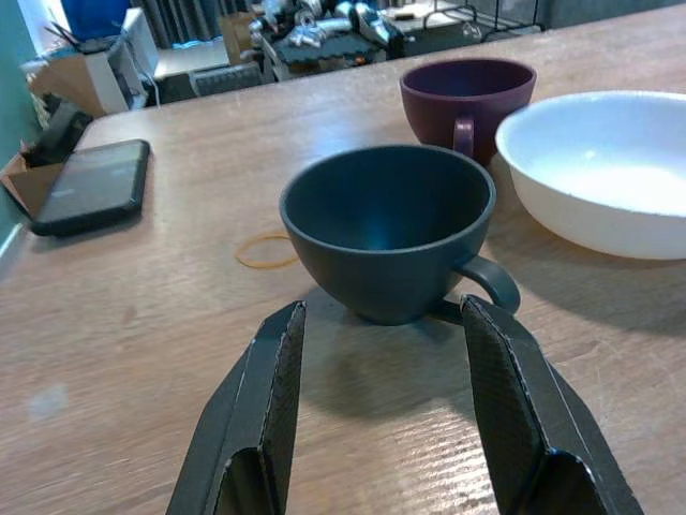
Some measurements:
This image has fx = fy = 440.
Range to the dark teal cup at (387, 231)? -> Around 24.3cm
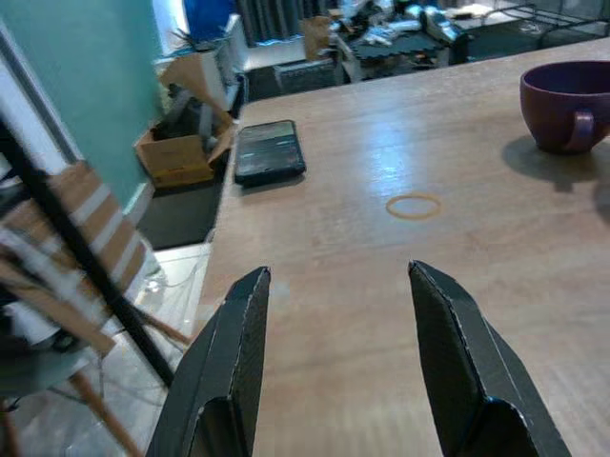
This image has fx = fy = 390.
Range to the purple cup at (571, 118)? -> Around 31.9cm
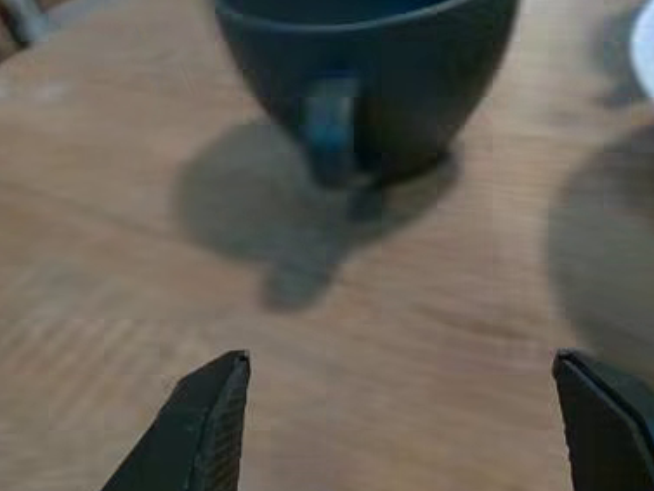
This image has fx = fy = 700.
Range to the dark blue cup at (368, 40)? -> Around 17.3cm
